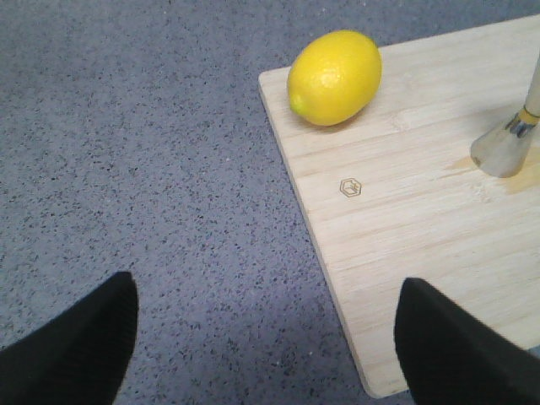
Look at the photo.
i wonder if the lemon is wider than 17 centimetres
no

